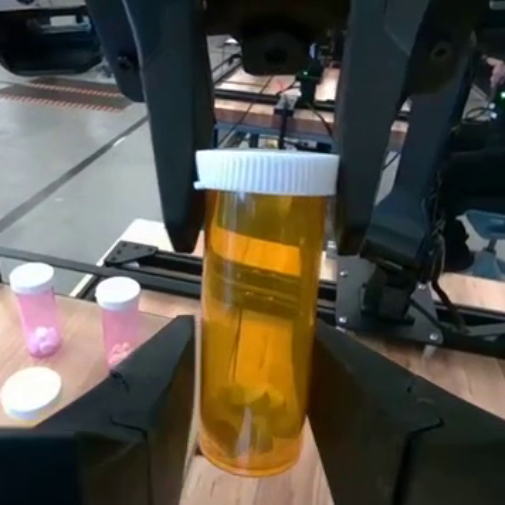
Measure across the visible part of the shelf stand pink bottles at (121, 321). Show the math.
Physical span ≈ 2.2 cm
Endpoints: (102, 321), (138, 321)
Span in the image = 138 − 102 = 36 px
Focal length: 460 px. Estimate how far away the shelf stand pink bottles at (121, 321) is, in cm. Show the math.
Distance from the camera = focal length × physical span / span in the image = 460 × 2.2 / 36 = 28.1 cm
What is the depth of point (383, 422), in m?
0.065
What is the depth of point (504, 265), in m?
2.109
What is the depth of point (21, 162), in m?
3.252
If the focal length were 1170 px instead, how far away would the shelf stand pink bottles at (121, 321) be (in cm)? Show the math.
Distance from the camera = focal length × physical span / span in the image = 1170 × 2.2 / 36 = 71.5 cm
